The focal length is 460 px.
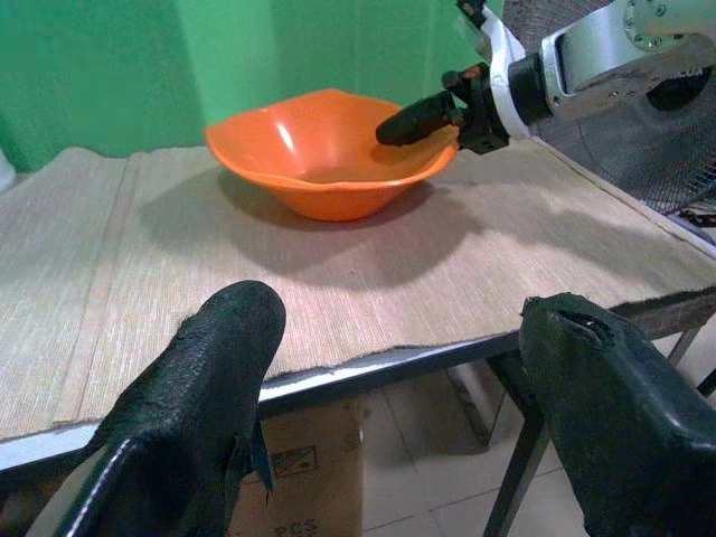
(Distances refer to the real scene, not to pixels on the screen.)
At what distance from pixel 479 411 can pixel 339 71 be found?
2.309 ft

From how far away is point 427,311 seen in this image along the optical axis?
29.1 cm

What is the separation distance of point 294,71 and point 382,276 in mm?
266

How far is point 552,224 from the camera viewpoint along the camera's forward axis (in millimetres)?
374

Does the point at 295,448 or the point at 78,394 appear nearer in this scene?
the point at 78,394

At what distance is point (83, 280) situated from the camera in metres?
0.31

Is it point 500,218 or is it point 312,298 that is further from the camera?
point 500,218

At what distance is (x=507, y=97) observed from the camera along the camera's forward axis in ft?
1.01

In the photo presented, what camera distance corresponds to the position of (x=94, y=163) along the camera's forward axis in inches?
17.38

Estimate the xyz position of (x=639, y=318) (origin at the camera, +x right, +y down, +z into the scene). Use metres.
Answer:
(0.180, 0.032, 0.294)

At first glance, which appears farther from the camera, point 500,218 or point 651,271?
point 500,218

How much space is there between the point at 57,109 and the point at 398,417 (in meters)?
0.77

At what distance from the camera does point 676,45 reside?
246 millimetres

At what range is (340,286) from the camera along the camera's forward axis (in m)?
0.31

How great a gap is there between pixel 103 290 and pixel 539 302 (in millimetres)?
296

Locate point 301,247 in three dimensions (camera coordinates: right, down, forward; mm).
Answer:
(-46, -16, 342)

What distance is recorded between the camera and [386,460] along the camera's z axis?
0.87 meters

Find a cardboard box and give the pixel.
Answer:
[320,492]
